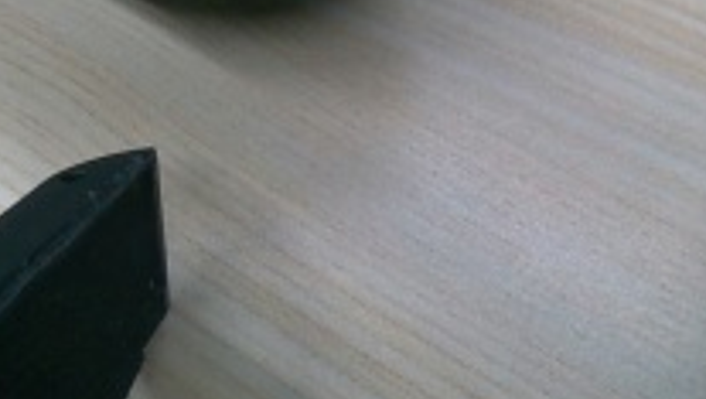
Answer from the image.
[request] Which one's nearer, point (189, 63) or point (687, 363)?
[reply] point (687, 363)
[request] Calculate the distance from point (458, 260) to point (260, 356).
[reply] 2.9 cm
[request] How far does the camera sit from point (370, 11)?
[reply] 12.1 cm
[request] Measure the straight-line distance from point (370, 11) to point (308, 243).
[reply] 4.1 cm
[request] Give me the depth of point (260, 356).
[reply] 10.1 cm
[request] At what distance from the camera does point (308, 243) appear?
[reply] 10.7 cm
